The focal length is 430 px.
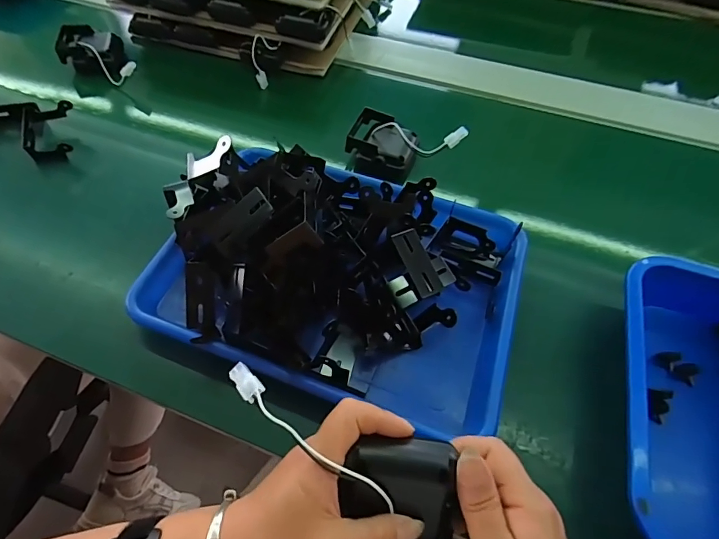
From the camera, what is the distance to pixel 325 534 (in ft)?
0.747

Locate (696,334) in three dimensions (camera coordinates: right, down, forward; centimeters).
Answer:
(31.8, 6.2, 44.5)

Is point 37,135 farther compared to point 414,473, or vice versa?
point 37,135

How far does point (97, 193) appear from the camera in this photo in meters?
0.485

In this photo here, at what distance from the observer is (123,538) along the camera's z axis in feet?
0.802

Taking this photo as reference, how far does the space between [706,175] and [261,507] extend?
125.2 cm

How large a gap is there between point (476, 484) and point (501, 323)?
17.7 centimetres

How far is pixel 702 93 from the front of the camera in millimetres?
935

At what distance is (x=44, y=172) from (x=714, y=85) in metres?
1.182

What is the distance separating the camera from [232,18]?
1.966 feet

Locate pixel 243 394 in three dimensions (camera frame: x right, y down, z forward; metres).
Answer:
(-0.068, 0.072, 0.243)

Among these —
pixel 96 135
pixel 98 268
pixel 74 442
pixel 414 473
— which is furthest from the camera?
pixel 74 442

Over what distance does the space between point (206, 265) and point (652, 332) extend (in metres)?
0.460

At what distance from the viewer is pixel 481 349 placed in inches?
15.60

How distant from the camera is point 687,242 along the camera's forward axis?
1.163 meters

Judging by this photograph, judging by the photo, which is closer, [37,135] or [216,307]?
[216,307]

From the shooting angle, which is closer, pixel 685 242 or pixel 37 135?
pixel 37 135

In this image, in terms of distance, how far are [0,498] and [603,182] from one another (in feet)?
4.954

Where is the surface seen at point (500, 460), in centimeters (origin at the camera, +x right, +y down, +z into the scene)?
(8.1, 11.1, 26.1)

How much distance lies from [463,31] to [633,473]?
1003mm

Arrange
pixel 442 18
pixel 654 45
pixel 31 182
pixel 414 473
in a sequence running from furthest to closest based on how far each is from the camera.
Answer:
pixel 442 18 > pixel 654 45 > pixel 31 182 > pixel 414 473

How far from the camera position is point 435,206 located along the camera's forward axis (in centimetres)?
44.5

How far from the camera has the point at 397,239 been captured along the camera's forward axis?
1.221 ft
